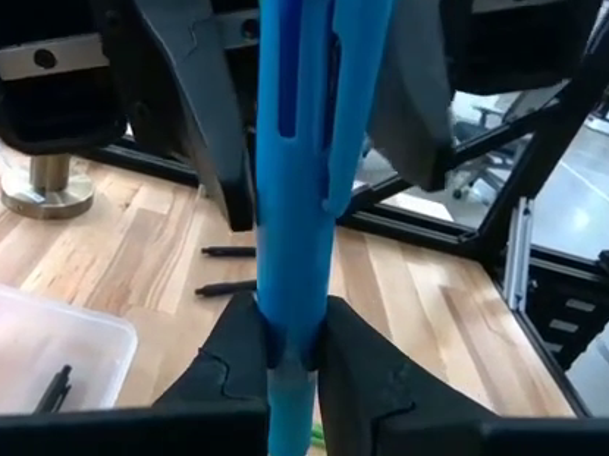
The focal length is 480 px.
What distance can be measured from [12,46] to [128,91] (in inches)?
1.51

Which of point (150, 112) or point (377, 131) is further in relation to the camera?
point (150, 112)

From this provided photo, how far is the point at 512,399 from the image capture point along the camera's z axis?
47.6 cm

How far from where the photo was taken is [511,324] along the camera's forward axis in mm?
597

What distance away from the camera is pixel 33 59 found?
0.130 m

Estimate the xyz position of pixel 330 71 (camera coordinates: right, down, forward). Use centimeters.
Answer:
(0.4, -2.3, 7.0)

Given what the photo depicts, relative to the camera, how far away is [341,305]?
10.0cm

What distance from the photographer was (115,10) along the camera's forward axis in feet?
0.373

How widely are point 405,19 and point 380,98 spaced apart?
17mm

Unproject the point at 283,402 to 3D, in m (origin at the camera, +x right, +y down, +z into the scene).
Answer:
(-0.005, 0.037, 0.099)

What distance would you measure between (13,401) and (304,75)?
1.088 ft

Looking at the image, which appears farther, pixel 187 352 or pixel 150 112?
pixel 187 352

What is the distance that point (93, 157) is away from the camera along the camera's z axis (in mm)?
619

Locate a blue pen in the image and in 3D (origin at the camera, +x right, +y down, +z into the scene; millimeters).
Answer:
[304,163], at (0, -10, 76)

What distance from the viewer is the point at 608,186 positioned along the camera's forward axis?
3989 mm

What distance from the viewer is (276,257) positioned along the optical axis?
0.278ft

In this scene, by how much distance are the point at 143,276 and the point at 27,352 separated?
0.453 ft

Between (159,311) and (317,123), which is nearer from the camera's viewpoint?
(317,123)
